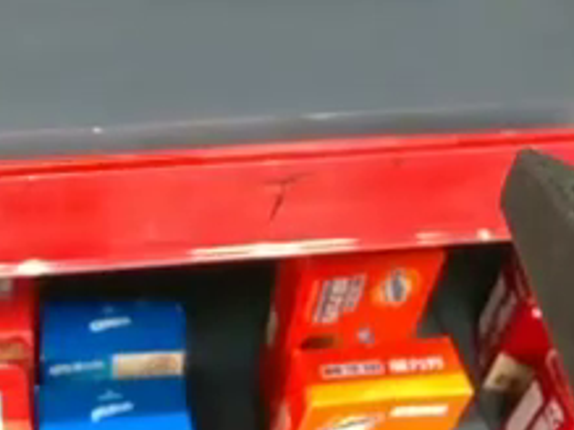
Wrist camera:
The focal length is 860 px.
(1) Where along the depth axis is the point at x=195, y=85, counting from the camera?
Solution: 30.7 cm
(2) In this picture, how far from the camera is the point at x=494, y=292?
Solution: 75.1 cm
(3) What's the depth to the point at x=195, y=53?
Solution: 31.9 cm
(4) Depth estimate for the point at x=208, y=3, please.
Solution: 34.2 cm
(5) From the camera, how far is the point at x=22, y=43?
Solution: 31.0 cm
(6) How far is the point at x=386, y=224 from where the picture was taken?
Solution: 32.8 cm
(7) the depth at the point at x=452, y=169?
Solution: 32.1 cm
